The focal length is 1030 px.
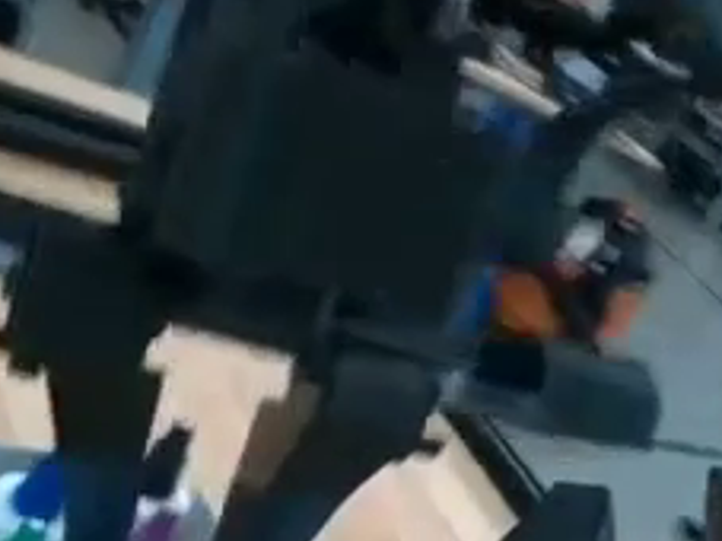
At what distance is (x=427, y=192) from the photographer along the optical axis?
0.170 metres

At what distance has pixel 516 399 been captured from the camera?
8.87 inches

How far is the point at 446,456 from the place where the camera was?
2.162 feet

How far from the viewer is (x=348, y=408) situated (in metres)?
0.207

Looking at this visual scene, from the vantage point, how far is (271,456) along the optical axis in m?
0.217

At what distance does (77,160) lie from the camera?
2.450 ft

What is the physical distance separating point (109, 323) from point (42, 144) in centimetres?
55.7

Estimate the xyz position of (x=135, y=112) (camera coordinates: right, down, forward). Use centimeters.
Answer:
(-17.3, -12.4, 87.9)

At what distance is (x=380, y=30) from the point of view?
20.5 cm

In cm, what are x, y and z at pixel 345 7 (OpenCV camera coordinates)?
(-0.2, -5.0, 20.3)

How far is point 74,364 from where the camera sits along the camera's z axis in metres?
0.199

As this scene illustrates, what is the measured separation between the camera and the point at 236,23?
7.99 inches

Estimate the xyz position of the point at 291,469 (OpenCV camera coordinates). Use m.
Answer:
(-0.013, 0.040, 0.210)
